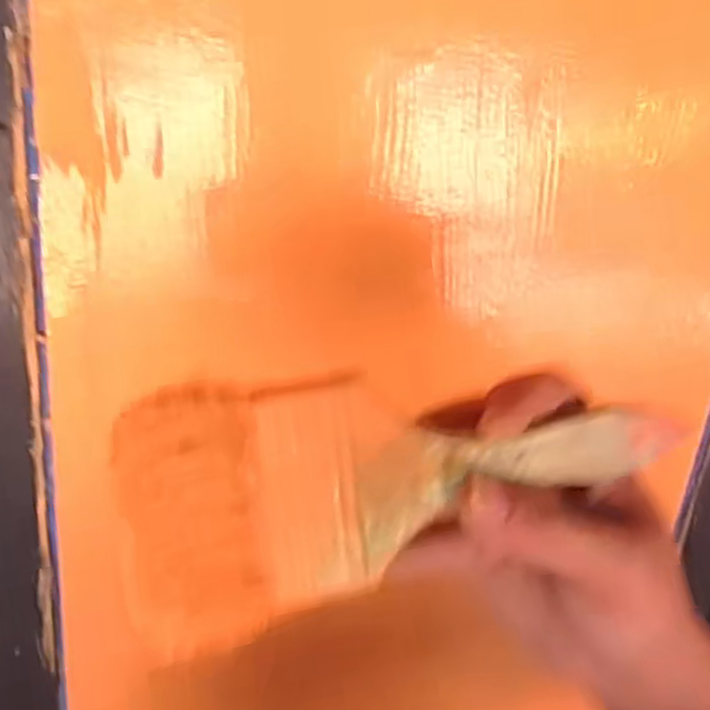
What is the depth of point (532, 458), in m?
0.24
